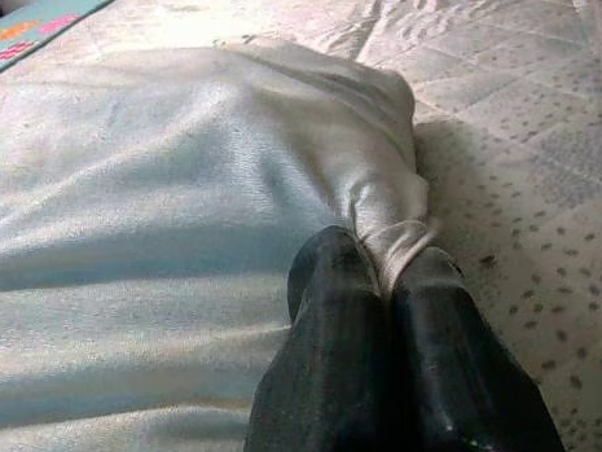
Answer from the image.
1. What is the distance between the camera and pixel x=552, y=338?
About 30.1 cm.
2. From the camera's viewpoint, is pixel x=346, y=216 closer in than pixel x=488, y=47?
Yes.
3. Pixel x=559, y=191 is how far from the camera?
About 39.8 cm.
4. Estimate depth: pixel x=206, y=308.
About 11.0 cm.
